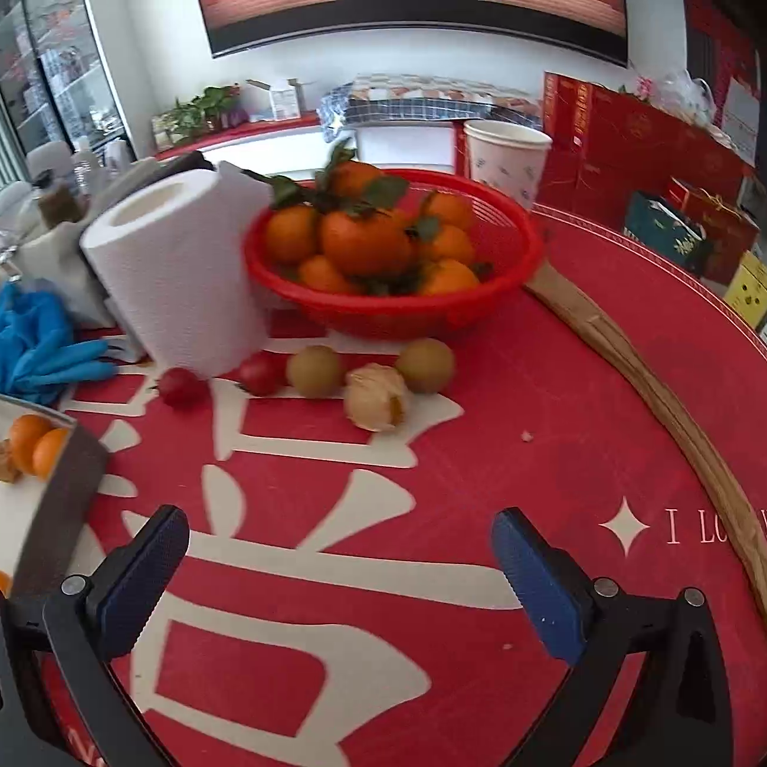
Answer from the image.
width of the husked fruit ... 28 mm
3D distance between the red tablecloth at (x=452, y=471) and the paper towel roll at (x=179, y=284) ... 147 mm
